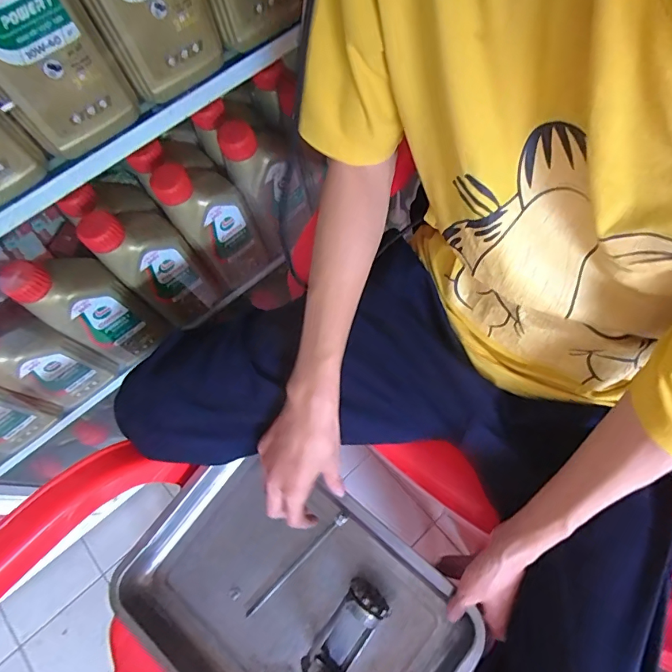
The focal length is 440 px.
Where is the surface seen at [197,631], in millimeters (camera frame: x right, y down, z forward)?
(-178, 387, 587)

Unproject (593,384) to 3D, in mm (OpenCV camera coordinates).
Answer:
(259, 49, 429)

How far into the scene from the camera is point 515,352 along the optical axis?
44.8 cm

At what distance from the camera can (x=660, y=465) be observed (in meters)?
0.33

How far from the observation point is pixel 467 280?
0.46 meters

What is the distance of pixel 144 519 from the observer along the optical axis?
1064 millimetres

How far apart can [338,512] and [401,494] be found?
0.45m

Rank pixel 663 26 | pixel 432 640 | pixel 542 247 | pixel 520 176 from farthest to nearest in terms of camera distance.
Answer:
1. pixel 432 640
2. pixel 542 247
3. pixel 520 176
4. pixel 663 26

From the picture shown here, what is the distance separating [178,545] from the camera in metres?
0.61

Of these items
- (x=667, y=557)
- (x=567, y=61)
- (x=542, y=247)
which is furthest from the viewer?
(x=667, y=557)

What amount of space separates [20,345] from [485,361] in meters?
0.55

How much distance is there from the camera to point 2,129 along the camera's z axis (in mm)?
371

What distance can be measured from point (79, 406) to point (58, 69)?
500 millimetres

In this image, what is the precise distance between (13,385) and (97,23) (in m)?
0.43

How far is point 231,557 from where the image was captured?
598mm

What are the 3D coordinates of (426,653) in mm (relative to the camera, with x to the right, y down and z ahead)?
(110, 377, 519)

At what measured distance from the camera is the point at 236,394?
464 mm

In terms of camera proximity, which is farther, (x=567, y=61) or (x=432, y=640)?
(x=432, y=640)

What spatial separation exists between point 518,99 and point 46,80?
14.11 inches

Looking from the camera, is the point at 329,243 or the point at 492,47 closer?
the point at 492,47

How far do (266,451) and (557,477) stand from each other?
0.29m

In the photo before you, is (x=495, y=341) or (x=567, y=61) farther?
(x=495, y=341)

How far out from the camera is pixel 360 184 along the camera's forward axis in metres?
0.42
